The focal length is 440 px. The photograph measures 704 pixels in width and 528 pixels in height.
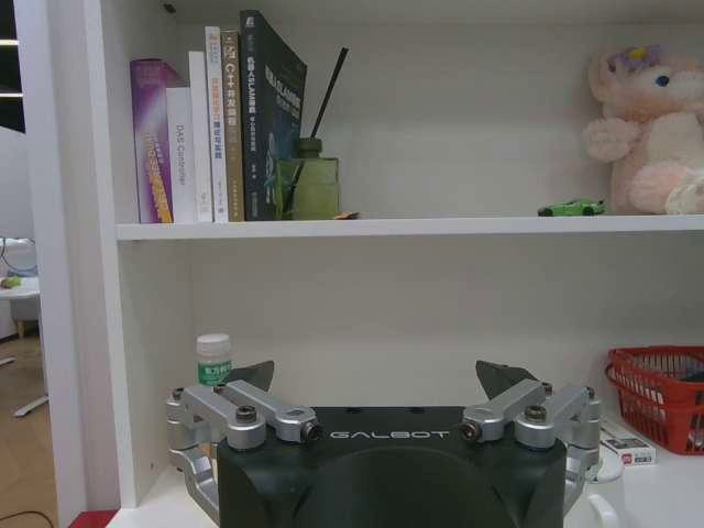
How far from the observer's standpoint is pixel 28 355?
3.835 meters

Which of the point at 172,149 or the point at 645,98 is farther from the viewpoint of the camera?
the point at 645,98

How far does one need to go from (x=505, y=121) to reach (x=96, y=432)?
0.894 metres

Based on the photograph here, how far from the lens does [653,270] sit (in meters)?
0.757

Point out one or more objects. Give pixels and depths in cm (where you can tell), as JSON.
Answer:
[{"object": "tiny green toy car", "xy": [572, 207], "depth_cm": 55.0}, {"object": "squat green glass bottle", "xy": [308, 182]}]

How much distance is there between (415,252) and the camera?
0.742 meters

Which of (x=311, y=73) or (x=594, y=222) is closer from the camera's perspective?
(x=594, y=222)

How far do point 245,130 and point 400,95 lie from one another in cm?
30.3

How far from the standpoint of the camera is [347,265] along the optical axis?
2.428 feet

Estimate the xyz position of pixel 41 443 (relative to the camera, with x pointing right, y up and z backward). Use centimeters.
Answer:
(-163.0, -90.6, -224.6)

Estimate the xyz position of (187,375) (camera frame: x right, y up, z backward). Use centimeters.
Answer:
(-26.8, -17.1, -69.9)

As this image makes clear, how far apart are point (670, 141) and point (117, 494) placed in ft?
3.522

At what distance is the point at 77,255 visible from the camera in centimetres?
73.4

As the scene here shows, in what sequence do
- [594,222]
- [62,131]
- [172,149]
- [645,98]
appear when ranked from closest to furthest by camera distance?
[594,222]
[172,149]
[645,98]
[62,131]

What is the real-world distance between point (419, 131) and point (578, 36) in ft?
1.001

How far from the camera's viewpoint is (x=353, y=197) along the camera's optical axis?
2.396ft

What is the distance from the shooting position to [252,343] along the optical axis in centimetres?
74.8

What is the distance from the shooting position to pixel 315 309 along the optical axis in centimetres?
74.5
